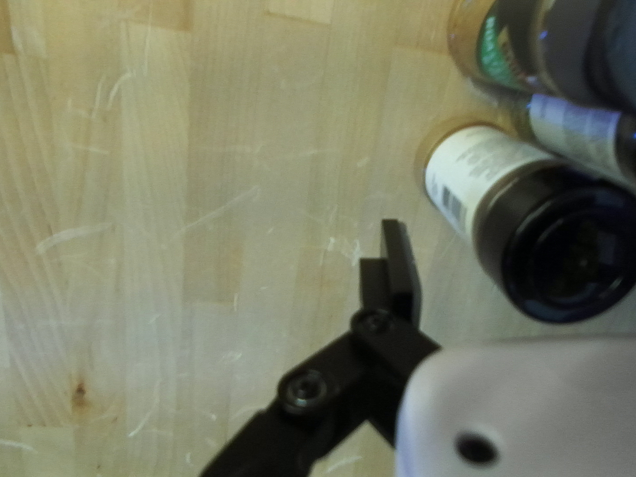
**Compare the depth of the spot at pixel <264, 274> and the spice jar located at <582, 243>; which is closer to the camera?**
Of the spice jar located at <582, 243> and the spot at pixel <264, 274>, the one nearer the lens is the spice jar located at <582, 243>.

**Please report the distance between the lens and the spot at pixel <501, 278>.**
The z-distance from the camera to the spot at pixel <501, 278> is 130 mm.

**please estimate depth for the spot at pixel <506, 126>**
The spot at pixel <506, 126> lies at roughly 217 mm from the camera.

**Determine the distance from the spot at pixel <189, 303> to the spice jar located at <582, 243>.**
The estimated distance from the spice jar located at <582, 243> to the spot at pixel <189, 303> is 189 mm.

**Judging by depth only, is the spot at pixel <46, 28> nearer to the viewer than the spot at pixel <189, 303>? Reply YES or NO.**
YES

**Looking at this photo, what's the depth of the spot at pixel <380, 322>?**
From where the picture was taken, the spot at pixel <380, 322> is about 104 mm away.

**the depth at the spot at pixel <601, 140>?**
The depth of the spot at pixel <601, 140> is 148 mm.

